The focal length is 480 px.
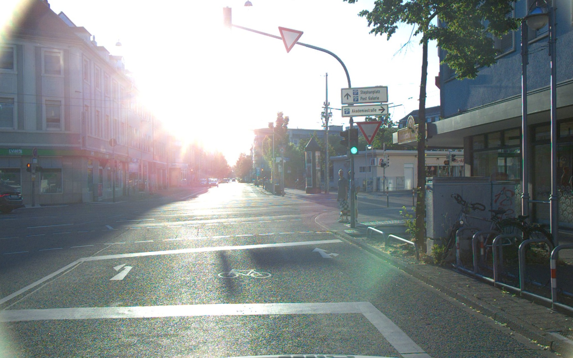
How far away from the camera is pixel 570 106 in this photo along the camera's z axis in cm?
1008

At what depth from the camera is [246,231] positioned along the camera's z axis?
48.5ft

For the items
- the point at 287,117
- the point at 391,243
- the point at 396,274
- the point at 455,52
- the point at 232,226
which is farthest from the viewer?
the point at 287,117

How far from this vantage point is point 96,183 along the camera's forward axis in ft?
125

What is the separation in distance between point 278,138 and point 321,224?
1389 inches

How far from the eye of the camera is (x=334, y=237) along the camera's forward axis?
13258mm

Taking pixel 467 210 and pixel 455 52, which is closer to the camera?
pixel 467 210

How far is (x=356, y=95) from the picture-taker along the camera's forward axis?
15557mm

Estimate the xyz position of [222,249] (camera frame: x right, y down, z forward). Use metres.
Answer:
(-1.51, 1.55, 10.59)

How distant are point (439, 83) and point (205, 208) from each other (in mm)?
13133

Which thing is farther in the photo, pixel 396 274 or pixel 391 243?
pixel 391 243

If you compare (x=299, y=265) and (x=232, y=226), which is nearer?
(x=299, y=265)

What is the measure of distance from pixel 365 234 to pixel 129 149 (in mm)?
42452

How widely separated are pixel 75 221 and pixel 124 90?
32918 mm

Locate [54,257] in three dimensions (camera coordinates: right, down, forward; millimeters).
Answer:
(-4882, 1592, 9951)

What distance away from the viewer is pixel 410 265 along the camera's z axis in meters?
8.55

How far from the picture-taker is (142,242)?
1219 centimetres

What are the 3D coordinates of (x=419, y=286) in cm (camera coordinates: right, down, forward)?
(191, 157, 717)

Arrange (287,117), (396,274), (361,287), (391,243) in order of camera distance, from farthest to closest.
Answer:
(287,117)
(391,243)
(396,274)
(361,287)

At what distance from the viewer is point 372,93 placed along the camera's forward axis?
1550cm

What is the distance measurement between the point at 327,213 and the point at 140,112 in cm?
4219

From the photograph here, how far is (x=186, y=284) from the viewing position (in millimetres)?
7183

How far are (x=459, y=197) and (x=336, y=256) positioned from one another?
278 centimetres
